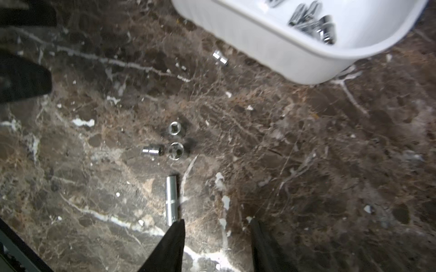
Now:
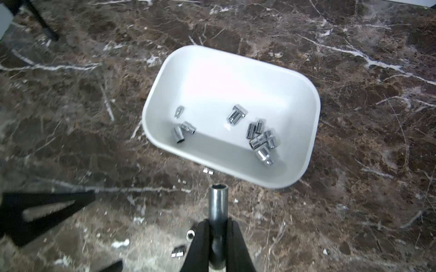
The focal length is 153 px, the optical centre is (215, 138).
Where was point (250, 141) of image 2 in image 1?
[295, 26]
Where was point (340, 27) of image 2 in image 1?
out of view
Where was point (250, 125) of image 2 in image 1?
[299, 5]
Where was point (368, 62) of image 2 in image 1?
out of view
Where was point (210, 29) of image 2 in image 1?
out of view
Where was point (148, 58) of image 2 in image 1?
out of view
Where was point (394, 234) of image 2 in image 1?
out of view
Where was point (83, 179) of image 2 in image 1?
[57, 36]
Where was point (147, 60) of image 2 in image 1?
out of view
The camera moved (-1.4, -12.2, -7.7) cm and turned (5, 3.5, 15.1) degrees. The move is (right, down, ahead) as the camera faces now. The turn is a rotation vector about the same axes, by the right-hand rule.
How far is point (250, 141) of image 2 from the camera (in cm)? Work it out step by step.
Match in image 1: (295, 26)
Lens distortion: small, but non-square pixels can throw off triangulation
Estimated depth ≈ 26.4 cm
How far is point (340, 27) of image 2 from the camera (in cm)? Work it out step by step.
Match in image 1: out of view, so can't triangulate
Estimated depth ≈ 30.7 cm
